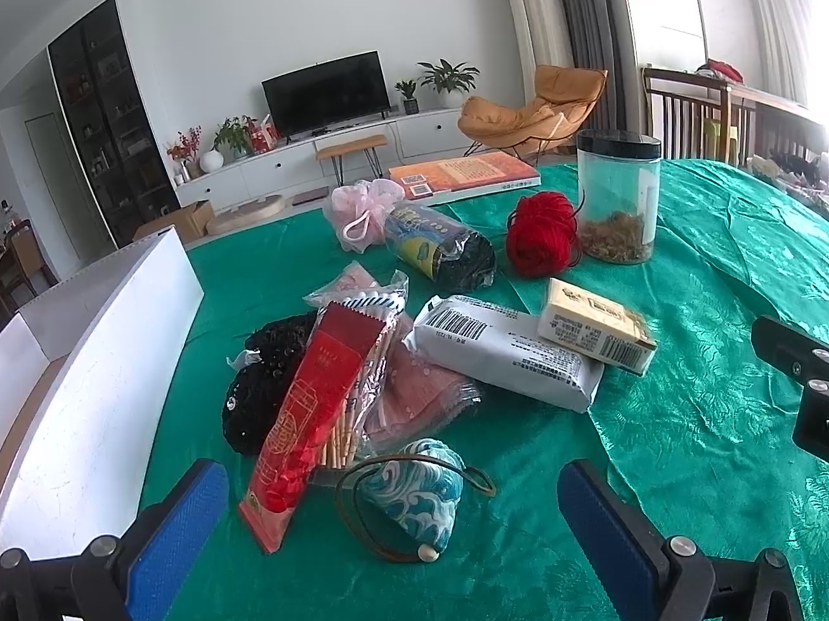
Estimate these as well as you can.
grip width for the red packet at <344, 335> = 3 cm
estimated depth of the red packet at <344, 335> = 19 cm
